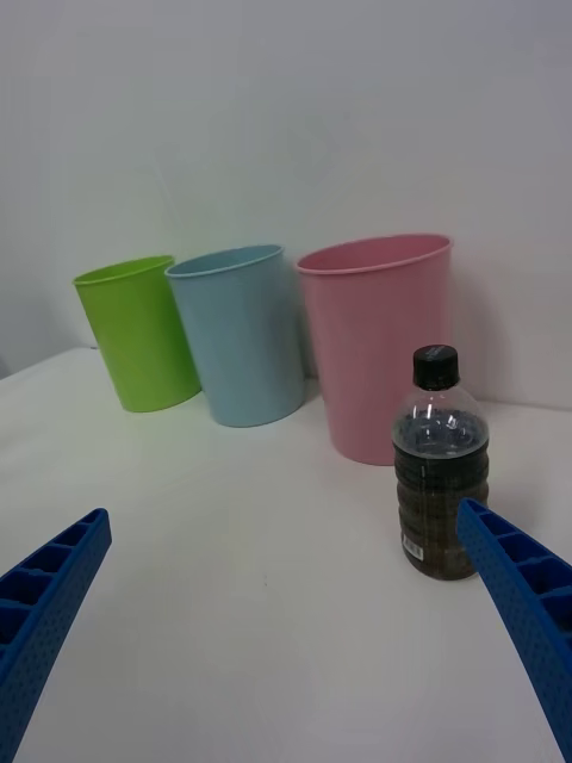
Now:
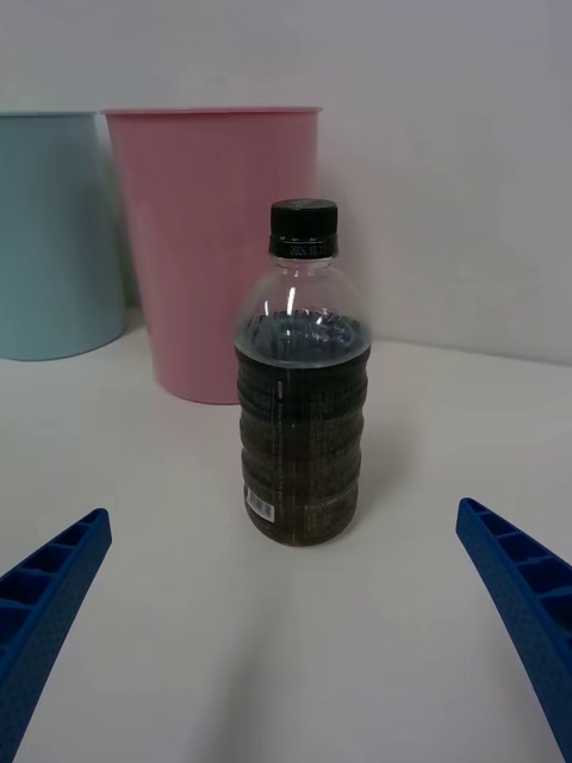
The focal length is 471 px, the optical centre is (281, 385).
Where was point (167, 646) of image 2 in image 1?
[351, 636]
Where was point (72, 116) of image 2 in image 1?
[269, 258]
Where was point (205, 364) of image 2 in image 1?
[369, 435]
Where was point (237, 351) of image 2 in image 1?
[394, 443]
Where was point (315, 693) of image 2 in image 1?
[451, 678]
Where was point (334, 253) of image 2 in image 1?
[457, 381]
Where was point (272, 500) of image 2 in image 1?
[421, 544]
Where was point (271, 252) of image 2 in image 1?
[414, 382]
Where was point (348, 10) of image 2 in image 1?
[473, 157]
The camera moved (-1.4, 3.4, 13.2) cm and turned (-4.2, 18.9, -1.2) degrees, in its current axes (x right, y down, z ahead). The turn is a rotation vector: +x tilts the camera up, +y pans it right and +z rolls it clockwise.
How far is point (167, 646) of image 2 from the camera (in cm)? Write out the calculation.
In image 1: (351, 636)
Lens distortion: small
With the camera's turn undone = (351, 636) rotated by (4.2, -18.9, 1.2) degrees = (190, 594)
Disparity in y = 594 - 646 = -52 px
Pixels from centre = 594 - 385 = 209 px
Depth = (focal length * move down - pixels from centre * move ahead) / disparity = (471 * 3.4 - 209 * 13.2) / (-52) = (1601.4 - 2758.8) / (-52) = -1157.4 / (-52) = 22.3 cm
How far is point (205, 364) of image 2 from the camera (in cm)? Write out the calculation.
In image 1: (369, 435)
Lens distortion: small
With the camera's turn undone = (369, 435) rotated by (4.2, -18.9, 1.2) degrees = (211, 400)
Disparity in y = 400 - 364 = 36 px
Pixels from centre = 400 - 385 = 15 px
Depth = (focal length * move down - pixels from centre * move ahead) / disparity = (471 * 3.4 - 15 * 13.2) / 36 = (1601.4 - 198) / 36 = 1403.4 / 36 = 39.0 cm
